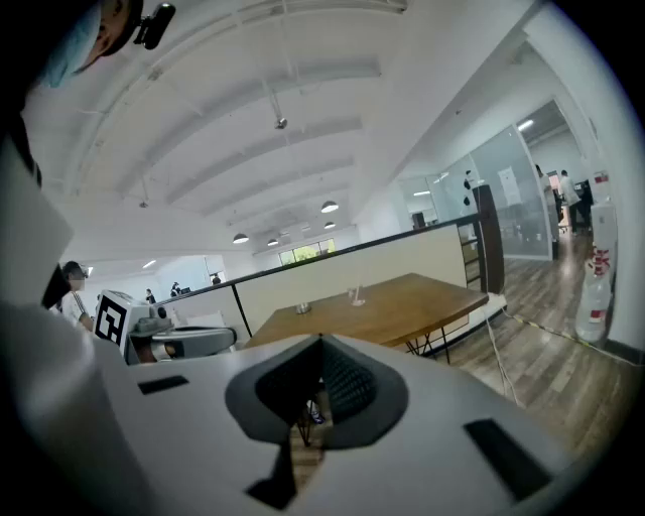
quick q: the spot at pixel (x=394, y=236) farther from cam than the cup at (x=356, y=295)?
yes
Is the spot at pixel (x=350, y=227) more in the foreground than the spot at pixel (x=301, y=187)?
no
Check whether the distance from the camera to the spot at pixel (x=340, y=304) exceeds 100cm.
no
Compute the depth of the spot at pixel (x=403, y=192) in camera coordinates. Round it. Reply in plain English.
It's 364cm away.
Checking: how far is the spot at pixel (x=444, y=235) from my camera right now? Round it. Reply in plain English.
Maybe 98cm.
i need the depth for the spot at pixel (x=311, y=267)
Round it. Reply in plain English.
It's roughly 102cm from the lens.
